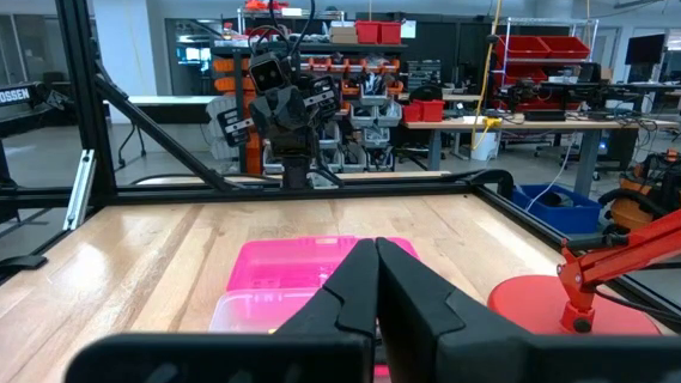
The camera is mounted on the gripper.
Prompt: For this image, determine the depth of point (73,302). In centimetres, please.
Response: It's roughly 42.5cm from the lens.

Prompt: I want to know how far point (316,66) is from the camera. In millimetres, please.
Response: It's about 2298mm away.

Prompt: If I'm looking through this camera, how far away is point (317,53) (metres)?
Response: It's roughly 2.330m from the lens.

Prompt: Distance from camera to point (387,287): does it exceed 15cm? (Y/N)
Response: N

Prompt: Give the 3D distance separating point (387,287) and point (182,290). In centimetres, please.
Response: About 42.7cm.

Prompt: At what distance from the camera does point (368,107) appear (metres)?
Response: The camera is 2.349m from point (368,107).

